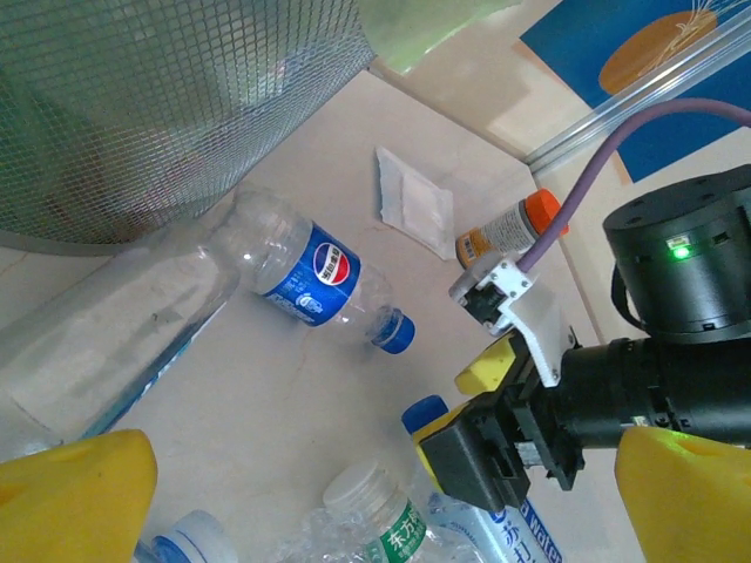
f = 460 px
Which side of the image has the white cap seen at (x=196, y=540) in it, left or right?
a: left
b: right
a

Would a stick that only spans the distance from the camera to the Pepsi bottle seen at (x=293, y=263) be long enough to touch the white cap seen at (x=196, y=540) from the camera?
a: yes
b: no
a

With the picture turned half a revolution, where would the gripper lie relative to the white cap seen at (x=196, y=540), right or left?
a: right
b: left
b

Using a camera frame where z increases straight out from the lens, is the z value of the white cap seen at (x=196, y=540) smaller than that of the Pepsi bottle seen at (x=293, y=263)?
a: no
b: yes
b

